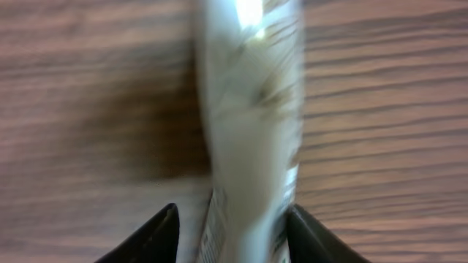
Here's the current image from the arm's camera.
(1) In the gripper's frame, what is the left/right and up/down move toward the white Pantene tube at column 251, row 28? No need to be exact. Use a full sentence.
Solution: The sideways and vertical offset from the gripper's axis to the white Pantene tube at column 251, row 28 is 1 cm to the right and 7 cm up.
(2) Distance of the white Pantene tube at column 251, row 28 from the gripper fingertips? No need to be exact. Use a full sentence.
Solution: Distance from the claw tips to the white Pantene tube is estimated at 8 cm.
